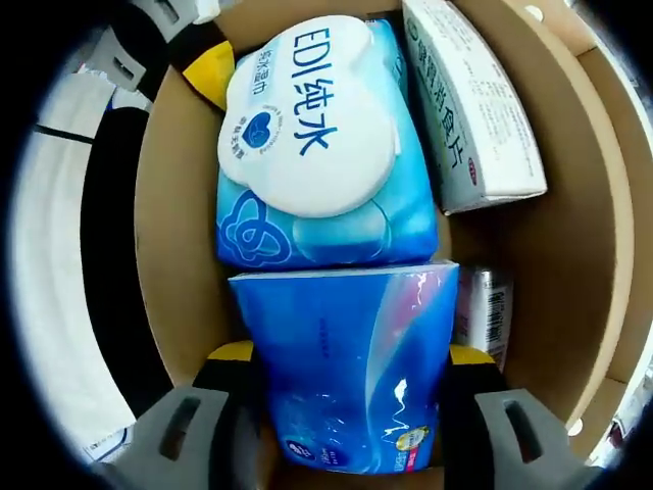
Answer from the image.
The scene depth at the spot at pixel (173, 278) is 6.9 cm.
Measured from the camera, the spot at pixel (397, 257) is 7.7 cm away.
The distance between the lens and the spot at pixel (372, 130) is 6.1 cm.
The distance from the camera to the spot at pixel (378, 106) is 6.0 cm.
The image puts the spot at pixel (362, 377) at a depth of 7.2 cm.
